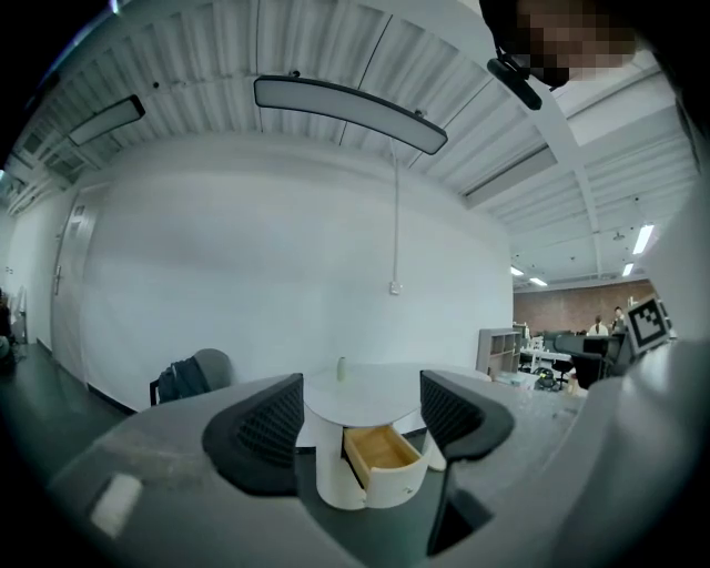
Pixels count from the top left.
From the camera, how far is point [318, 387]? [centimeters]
Maybe 70.9 centimeters.

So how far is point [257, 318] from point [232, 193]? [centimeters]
Looks like 90.6 centimeters.

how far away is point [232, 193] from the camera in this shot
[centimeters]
Roughly 93.0 centimeters from the viewpoint.

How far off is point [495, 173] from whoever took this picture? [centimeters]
Around 120.9 centimeters.

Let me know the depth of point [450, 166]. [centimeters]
130.9 centimeters.

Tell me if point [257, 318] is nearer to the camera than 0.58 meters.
Nope.

